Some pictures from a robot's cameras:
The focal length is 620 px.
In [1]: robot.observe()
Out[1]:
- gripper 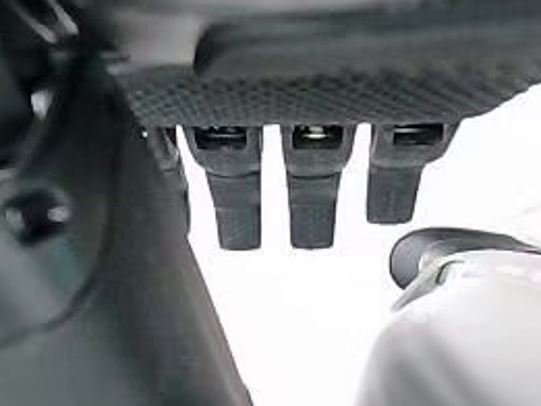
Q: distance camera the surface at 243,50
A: 6.8 centimetres
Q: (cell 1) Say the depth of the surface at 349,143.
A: 12.4 centimetres
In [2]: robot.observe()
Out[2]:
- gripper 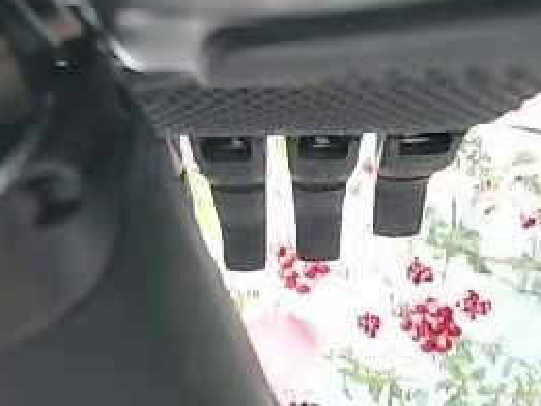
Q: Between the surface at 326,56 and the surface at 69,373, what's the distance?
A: 4.0 centimetres
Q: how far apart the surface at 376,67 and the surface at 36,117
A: 3.3 centimetres
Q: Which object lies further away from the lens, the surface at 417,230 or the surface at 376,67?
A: the surface at 417,230
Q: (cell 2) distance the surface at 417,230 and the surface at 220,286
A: 11.0 centimetres
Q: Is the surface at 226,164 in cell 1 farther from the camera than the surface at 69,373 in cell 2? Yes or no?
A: yes
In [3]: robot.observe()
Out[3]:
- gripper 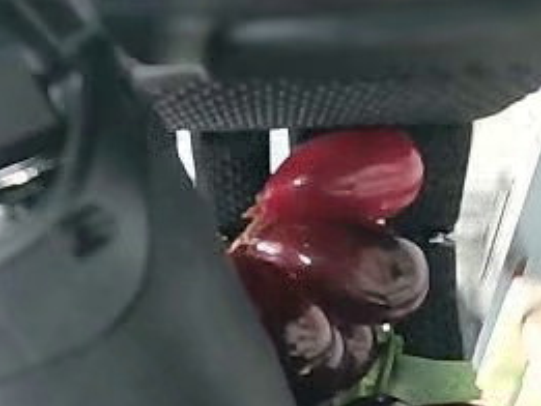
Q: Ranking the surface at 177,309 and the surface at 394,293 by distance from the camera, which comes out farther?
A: the surface at 394,293
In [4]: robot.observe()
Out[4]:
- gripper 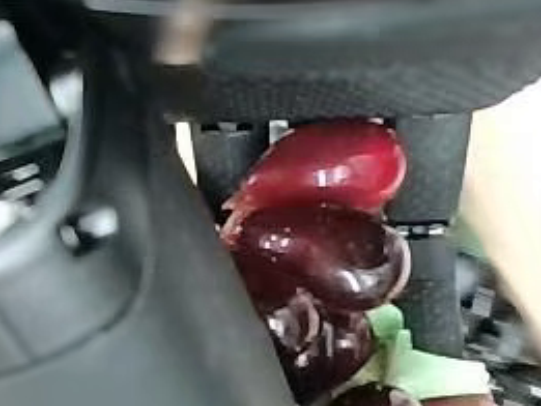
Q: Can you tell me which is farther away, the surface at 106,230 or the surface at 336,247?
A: the surface at 336,247
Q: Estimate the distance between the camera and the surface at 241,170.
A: 12.9 centimetres
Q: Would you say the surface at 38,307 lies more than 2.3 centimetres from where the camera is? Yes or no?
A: yes
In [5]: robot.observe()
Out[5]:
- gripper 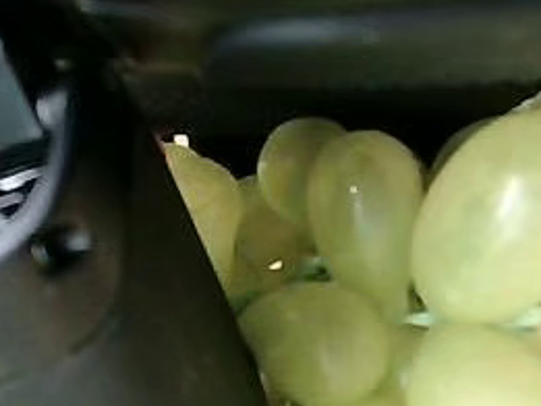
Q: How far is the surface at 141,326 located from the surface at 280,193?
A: 4.3 centimetres
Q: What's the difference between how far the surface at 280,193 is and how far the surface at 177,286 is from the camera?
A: 3.3 centimetres
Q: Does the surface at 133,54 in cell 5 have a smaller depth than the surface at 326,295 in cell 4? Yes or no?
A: yes
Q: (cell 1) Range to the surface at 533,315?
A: 10.0 centimetres
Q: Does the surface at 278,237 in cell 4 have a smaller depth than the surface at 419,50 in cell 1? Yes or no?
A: no
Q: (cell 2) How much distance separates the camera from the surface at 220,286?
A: 7.1 centimetres
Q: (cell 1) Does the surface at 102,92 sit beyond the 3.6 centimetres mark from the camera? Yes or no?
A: yes
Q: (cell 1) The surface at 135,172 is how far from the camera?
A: 6.5 centimetres
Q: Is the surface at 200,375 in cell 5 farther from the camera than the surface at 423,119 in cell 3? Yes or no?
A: no
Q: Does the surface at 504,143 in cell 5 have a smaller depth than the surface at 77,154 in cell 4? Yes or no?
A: no
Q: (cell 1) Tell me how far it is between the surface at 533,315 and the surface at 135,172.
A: 6.9 centimetres
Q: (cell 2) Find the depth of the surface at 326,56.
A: 6.3 centimetres
